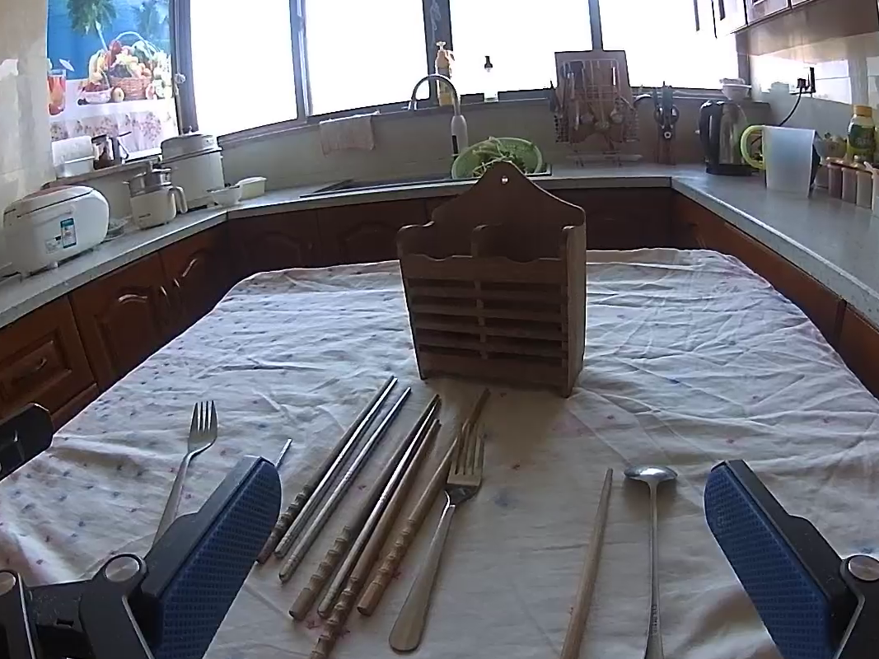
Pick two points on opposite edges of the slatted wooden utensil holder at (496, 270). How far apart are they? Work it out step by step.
Physical span ~ 19.0 cm
Edge pixels: (491, 166), (491, 380)
Span in pixels = 380 - 166 = 214 px
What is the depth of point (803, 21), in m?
1.002
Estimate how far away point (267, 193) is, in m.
1.888
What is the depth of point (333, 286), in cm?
75.3
